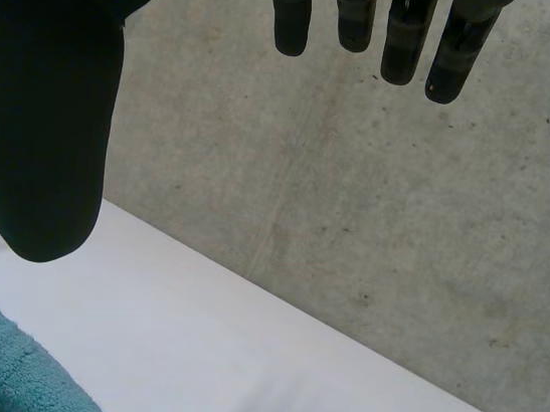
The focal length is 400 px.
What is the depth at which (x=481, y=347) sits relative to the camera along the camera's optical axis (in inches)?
24.43

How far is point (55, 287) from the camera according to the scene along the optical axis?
1.636 feet

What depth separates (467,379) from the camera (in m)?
0.63

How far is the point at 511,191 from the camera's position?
59.4 centimetres

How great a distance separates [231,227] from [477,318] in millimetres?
446

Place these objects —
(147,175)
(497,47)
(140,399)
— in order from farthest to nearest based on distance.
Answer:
(147,175), (497,47), (140,399)

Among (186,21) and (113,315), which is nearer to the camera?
(113,315)

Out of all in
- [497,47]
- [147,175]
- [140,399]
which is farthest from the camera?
[147,175]

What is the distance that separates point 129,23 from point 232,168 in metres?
0.40

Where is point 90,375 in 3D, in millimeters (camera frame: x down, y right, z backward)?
(172, -186, -404)

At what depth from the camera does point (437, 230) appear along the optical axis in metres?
0.63

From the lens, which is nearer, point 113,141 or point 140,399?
point 140,399

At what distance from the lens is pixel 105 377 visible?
1.344ft

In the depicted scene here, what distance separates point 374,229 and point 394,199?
61 mm

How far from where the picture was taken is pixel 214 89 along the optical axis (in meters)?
0.77

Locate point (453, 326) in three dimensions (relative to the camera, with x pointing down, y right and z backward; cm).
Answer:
(19.1, 28.5, -63.3)

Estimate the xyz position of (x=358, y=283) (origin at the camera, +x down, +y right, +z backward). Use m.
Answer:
(0.133, 0.143, -0.684)

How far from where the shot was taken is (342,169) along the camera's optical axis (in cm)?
68.5

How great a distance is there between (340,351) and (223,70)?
546mm

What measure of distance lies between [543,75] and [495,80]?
0.06 m

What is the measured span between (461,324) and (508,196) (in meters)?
0.21

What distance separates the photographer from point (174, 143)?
80.5cm
